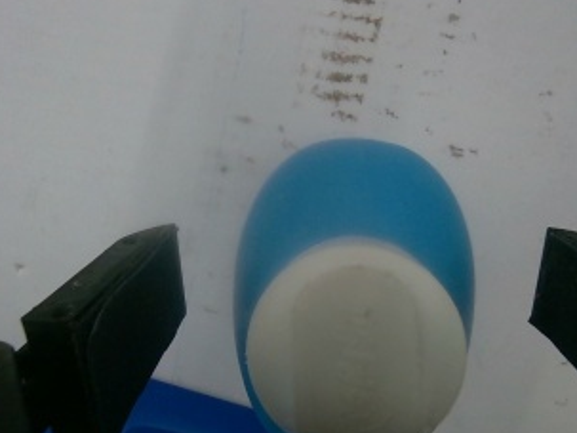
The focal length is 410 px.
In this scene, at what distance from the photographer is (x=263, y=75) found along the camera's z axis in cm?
24.3

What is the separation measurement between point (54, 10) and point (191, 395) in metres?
0.250

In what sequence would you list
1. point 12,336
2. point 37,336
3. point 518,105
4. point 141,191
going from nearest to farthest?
point 37,336, point 518,105, point 141,191, point 12,336

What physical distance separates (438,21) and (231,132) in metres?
0.135

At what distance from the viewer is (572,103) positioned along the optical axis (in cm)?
22.1

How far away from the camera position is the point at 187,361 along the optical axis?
265 millimetres

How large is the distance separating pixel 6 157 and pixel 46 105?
0.042 metres

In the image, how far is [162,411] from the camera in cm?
24.3

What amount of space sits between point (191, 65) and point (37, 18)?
0.101 m

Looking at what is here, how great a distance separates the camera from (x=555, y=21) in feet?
0.719

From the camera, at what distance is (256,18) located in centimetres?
24.1

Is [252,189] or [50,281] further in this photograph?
[50,281]

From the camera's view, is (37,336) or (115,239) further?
(115,239)

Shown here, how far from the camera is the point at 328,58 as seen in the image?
0.779 feet

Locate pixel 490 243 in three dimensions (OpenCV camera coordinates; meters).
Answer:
(0.118, 0.016, 0.234)

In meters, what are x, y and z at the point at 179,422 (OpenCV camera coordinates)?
(-0.061, 0.116, 0.237)

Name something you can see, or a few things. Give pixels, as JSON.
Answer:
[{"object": "white cap", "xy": [357, 346]}]

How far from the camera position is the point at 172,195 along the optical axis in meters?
0.257
